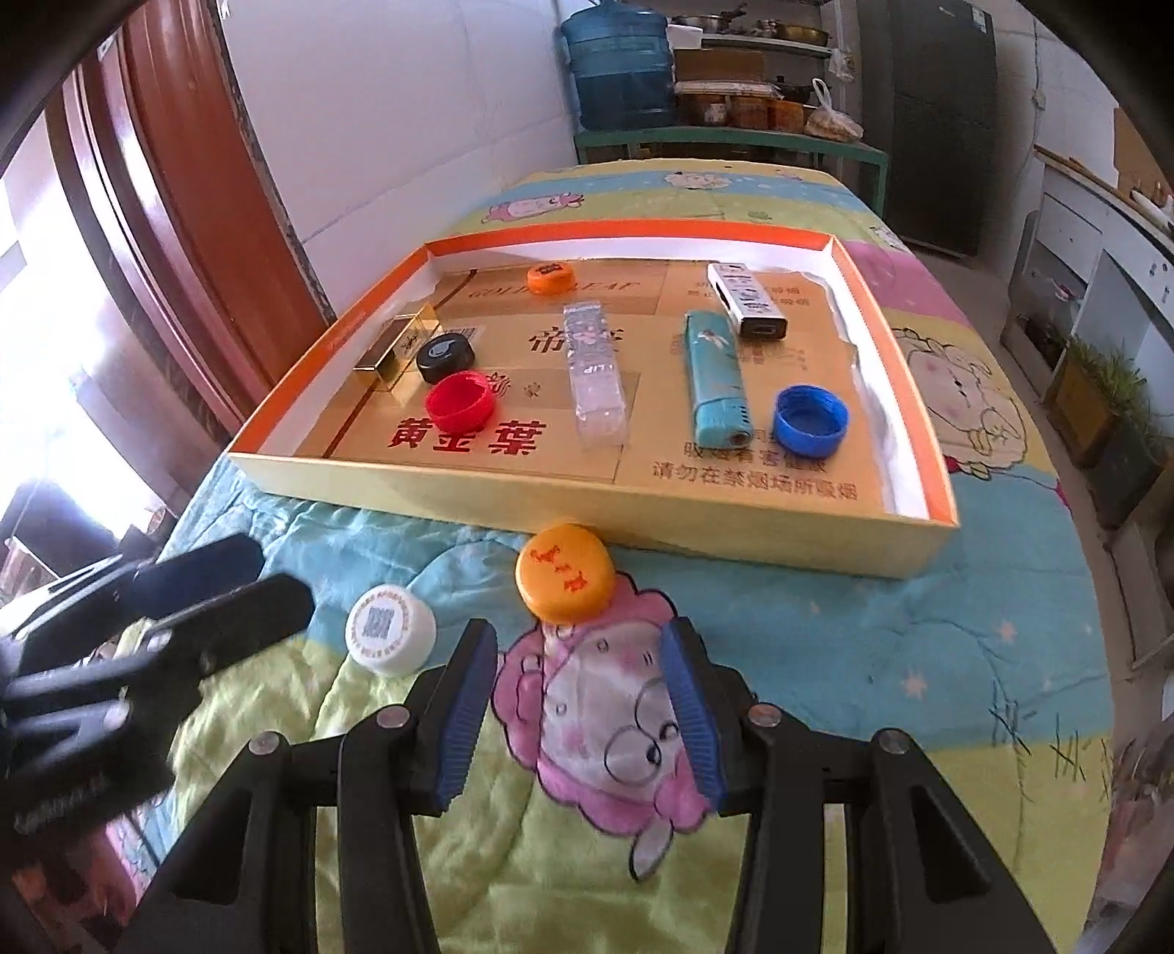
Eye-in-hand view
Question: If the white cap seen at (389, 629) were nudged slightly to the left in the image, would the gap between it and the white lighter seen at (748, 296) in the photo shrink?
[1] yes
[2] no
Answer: [2]

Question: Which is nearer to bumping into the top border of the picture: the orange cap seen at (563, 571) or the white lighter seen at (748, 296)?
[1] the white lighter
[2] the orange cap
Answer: [1]

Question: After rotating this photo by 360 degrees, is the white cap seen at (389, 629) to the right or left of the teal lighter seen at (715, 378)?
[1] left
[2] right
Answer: [1]

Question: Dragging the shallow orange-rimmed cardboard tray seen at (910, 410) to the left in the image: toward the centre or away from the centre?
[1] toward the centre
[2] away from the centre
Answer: [1]

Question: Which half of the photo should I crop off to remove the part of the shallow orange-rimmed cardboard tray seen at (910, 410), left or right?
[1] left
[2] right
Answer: [2]

